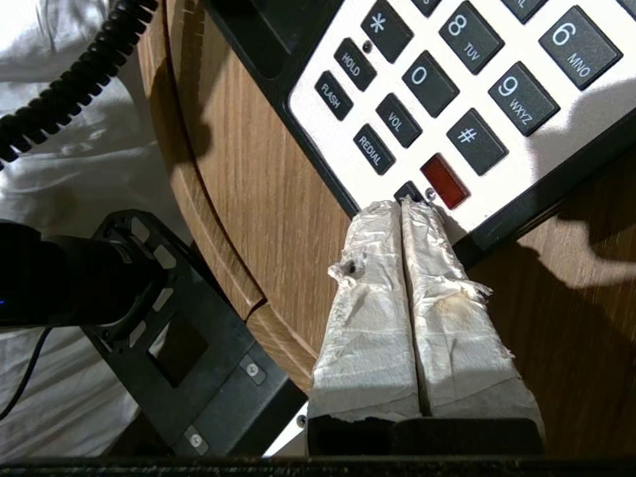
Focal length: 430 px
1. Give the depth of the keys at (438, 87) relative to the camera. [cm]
12.5 centimetres
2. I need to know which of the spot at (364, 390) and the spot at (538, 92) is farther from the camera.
The spot at (538, 92)
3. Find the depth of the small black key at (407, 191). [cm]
13.8 centimetres
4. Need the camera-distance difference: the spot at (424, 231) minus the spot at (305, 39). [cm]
-4.1 centimetres
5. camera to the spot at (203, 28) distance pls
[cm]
23.1 centimetres
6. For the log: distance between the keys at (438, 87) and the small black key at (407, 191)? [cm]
3.3 centimetres
